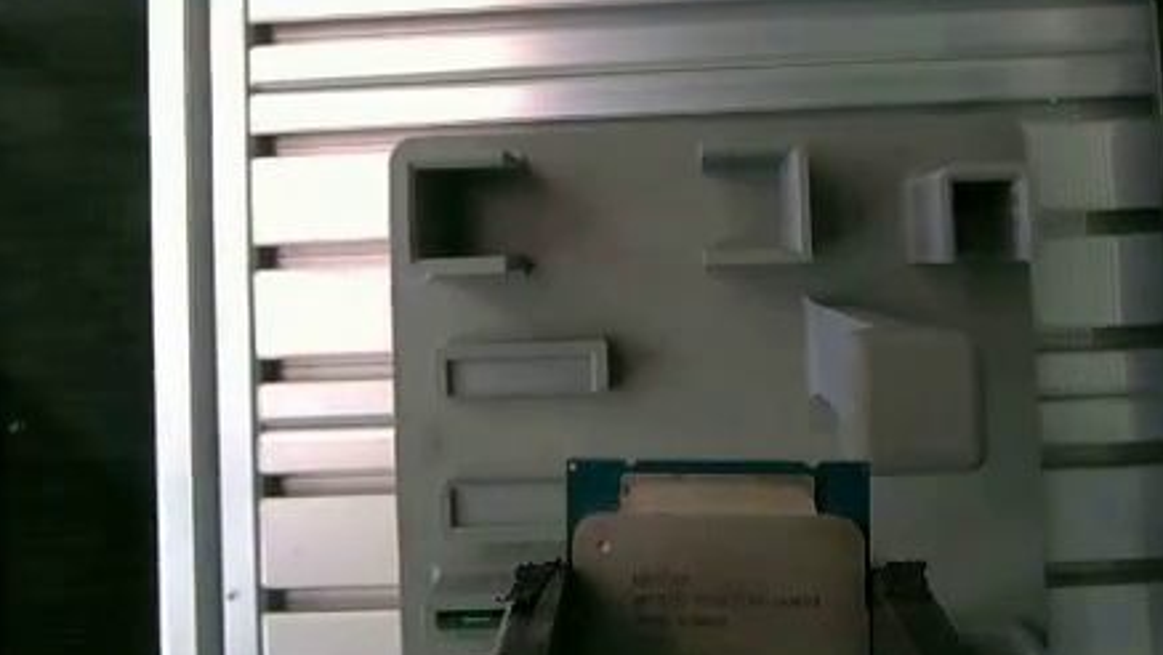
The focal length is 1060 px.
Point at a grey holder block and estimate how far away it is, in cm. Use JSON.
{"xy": [480, 371], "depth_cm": 35.1}
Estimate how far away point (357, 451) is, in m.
0.37
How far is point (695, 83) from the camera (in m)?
0.37
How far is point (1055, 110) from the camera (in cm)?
36.7
